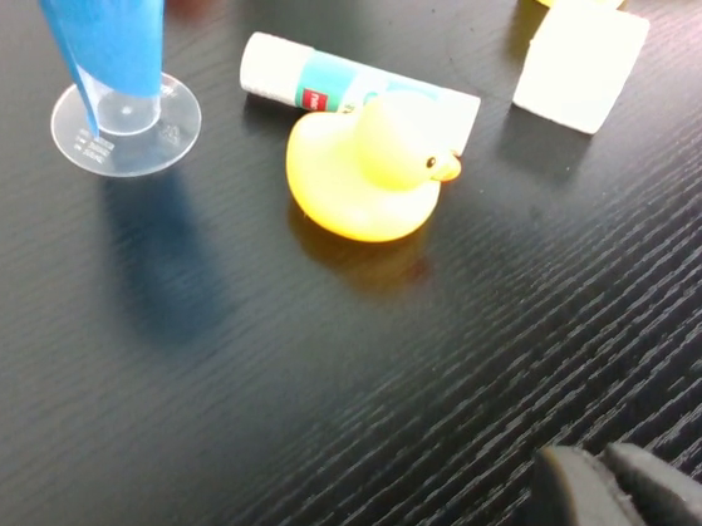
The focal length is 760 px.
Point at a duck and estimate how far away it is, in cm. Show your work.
Location: (368, 168)
Opposite edges: (291, 192), (450, 150)
Apparent span = sqrt((450 - 291)**2 + (192 - 150)**2) = 164 px
True span ~ 5.2 cm
Depth = focal length * true span / apparent span = 760 * 5.2 / 164 = 24.1 cm
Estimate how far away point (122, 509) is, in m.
0.196
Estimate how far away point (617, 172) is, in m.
0.272
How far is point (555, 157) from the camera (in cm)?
27.5
